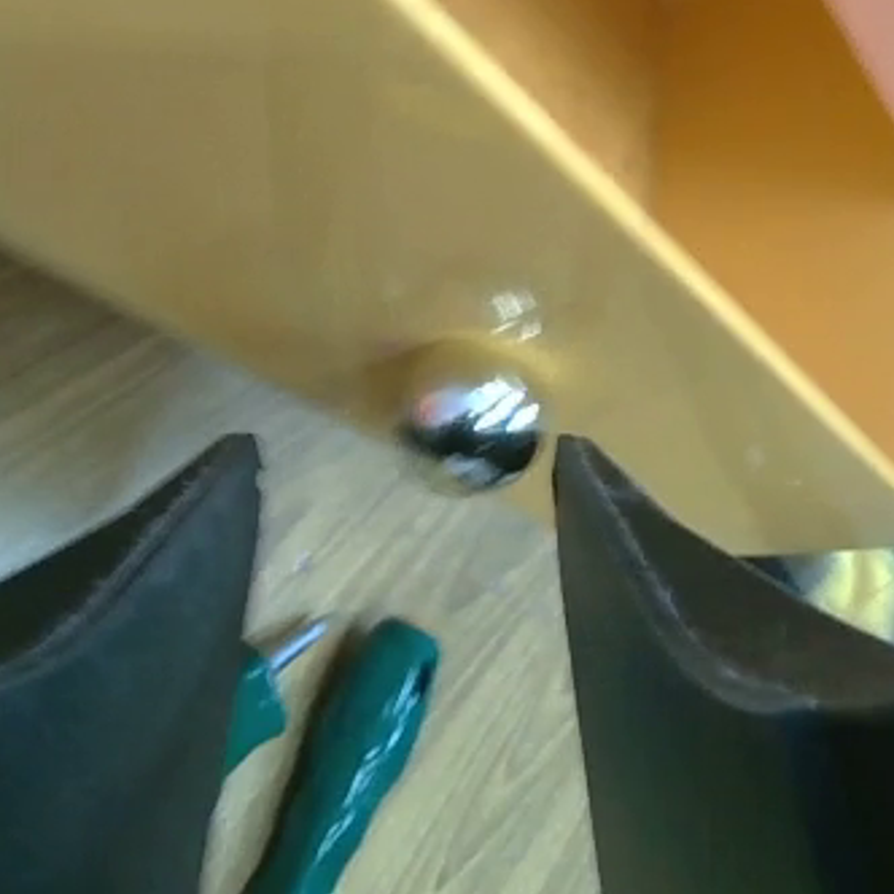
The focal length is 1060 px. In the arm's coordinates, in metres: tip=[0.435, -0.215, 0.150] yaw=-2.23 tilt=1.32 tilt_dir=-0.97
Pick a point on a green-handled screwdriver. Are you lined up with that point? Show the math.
Green-handled screwdriver: at (362, 741)
Going straight down, the gripper lands at: (403, 458)
Offset right in the image ≈ 0.108 m (measured in the arm's xy plane; from this camera angle, the point appears left of the landing spot)
Offset up in the image ≈ -0.049 m
Image right, in the arm's axes = (cos(yaw), sin(yaw)) = (cos(-2.23), sin(-2.23)) = (-0.612, -0.790)
Image up, in the arm's axes = (-sin(yaw), cos(yaw)) = (0.790, -0.612)
Move = offset right × image right + offset up × image up = 0.108 × (-0.612, -0.790) + (-0.049) × (0.790, -0.612) = (-0.105, -0.055) m
Target = tip + move = (0.435, -0.215) + (-0.105, -0.055) = (0.330, -0.270) m
Distance to move = √((-0.105)² + (-0.055)²) = 0.119 m
Lined up (within 0.02 m)? 0.119 ≥ 0.02, so no
